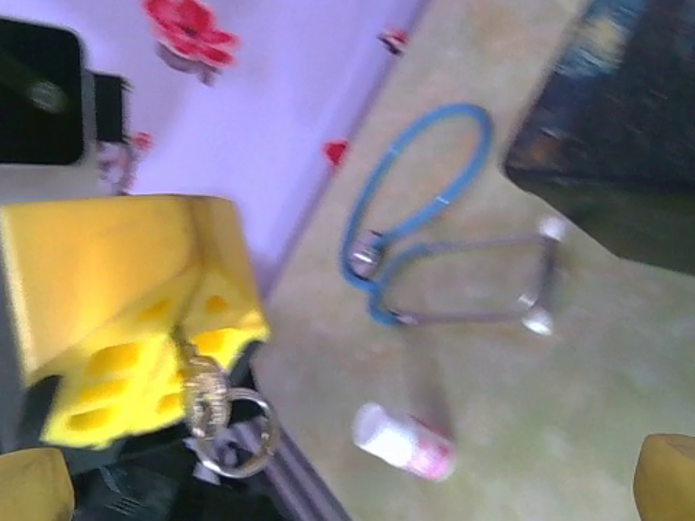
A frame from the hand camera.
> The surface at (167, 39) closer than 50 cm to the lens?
nope
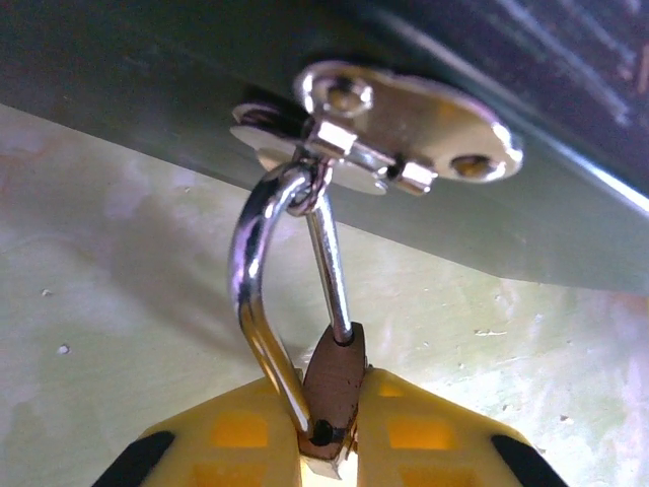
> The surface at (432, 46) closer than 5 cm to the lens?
yep
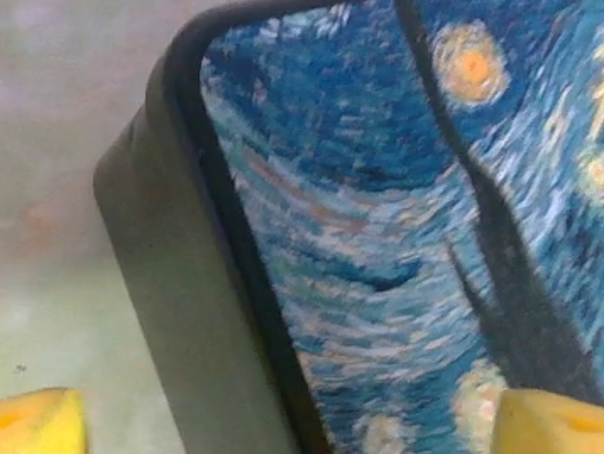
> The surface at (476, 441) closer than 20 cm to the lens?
yep
